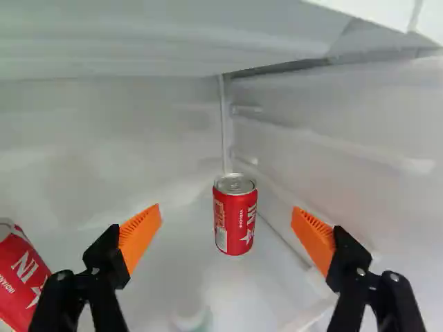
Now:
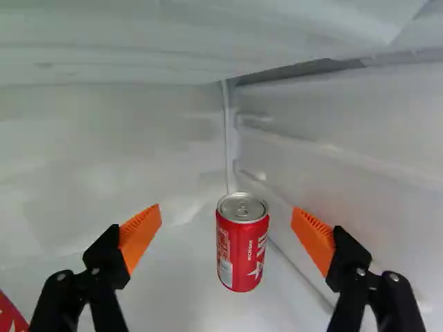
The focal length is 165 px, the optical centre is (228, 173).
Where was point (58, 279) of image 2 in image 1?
on the gripper
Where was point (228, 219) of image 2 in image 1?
[223, 192]
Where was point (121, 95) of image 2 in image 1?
[127, 86]
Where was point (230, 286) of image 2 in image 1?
[225, 251]
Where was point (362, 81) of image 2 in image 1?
[331, 78]
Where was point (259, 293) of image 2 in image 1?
[251, 258]
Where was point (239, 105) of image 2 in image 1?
[233, 97]
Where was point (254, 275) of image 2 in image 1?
[245, 241]
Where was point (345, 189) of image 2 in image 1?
[318, 167]
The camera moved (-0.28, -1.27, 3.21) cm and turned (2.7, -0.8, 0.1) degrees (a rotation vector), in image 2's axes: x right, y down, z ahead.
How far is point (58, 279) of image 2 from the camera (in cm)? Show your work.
Same point in image 1: it moves with the camera, so can't triangulate
Depth ≈ 9.4 cm
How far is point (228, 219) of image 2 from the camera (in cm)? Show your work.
Same point in image 1: (223, 192)
Lens distortion: small
Without the rotation = (223, 192) rotated by (-2.7, 0.8, -0.1) degrees = (225, 200)
Shift in y = 200 - 219 = -19 px
Pixels from centre = 200 - 173 = 27 px
Depth = (focal length · move down - pixels from centre · move ahead) / shift = (165 · (-1.27) - 27 · 3.21) / (-19) = (-209.55 - 86.67) / (-19) = -296.22 / (-19) = 15.6 cm
